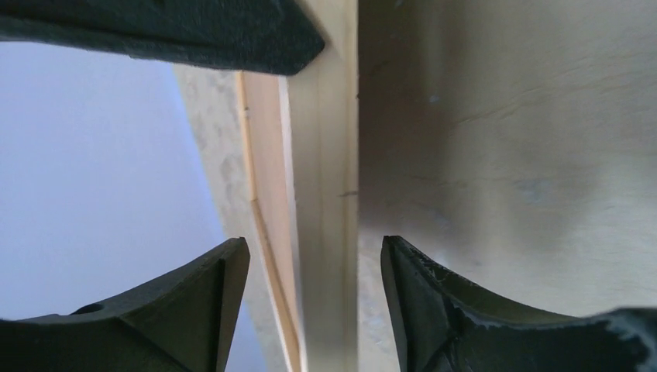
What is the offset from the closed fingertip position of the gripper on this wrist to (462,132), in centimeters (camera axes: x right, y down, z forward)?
(9.1, -6.2, 6.7)

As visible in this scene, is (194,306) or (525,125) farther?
(525,125)

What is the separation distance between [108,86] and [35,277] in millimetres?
314

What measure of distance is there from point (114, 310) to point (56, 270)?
0.554 meters

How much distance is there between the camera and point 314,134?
0.097 meters

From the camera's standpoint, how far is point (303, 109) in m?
0.094

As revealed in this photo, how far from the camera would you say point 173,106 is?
0.614 m

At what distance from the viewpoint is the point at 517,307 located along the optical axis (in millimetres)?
73

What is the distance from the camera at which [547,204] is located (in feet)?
0.621

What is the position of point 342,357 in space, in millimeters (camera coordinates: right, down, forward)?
(4, 66, 130)

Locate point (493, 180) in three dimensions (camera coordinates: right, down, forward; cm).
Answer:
(10.1, -0.5, 20.9)

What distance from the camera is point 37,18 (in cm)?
6.2

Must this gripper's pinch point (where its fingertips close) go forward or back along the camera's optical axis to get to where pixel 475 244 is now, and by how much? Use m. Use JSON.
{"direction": "forward", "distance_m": 0.082}

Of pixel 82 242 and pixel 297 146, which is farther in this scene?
pixel 82 242

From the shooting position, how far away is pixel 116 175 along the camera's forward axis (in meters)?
0.544

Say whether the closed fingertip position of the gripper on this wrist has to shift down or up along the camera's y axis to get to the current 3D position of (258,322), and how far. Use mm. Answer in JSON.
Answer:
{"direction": "down", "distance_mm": 209}

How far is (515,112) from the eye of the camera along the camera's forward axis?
0.188m

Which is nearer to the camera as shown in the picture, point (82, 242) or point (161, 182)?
point (82, 242)

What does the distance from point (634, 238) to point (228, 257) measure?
0.633ft

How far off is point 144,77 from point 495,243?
62.6 cm

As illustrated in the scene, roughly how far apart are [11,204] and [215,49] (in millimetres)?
574

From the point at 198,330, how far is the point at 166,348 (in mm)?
19

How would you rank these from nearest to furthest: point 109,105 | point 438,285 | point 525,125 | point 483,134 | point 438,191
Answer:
point 438,285 → point 525,125 → point 483,134 → point 438,191 → point 109,105

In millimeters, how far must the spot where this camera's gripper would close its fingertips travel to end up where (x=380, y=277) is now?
183

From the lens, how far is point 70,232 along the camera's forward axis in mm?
497

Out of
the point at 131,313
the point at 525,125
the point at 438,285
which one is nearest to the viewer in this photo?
the point at 131,313

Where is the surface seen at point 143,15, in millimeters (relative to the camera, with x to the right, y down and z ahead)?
(-40, -36, 69)
